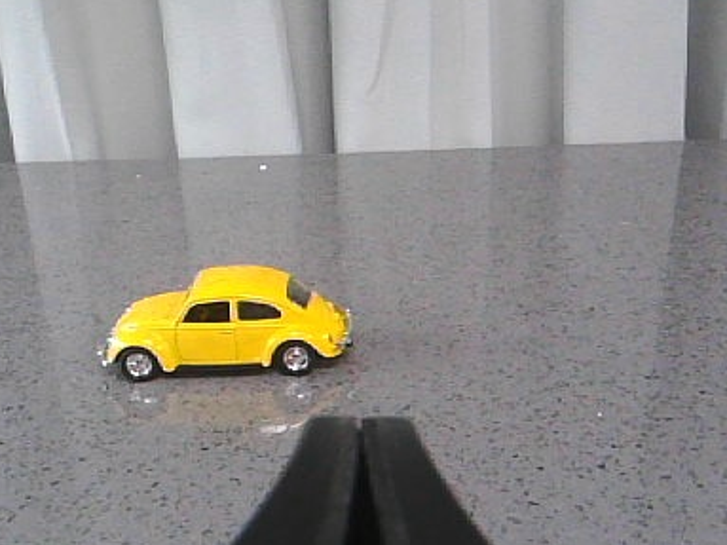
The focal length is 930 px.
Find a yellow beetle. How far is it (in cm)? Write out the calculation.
Location: (243, 314)
Edges: (117, 326), (350, 317)
Span in pixels = sqrt((350 - 117)^2 + (326 - 317)^2) = 233 px
Physical span ≈ 10.2 cm
Depth = focal length * physical span / span in pixels = 930 * 10.2 / 233 = 40.7 cm
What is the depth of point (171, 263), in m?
0.53
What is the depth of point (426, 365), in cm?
40.8
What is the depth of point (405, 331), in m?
0.44
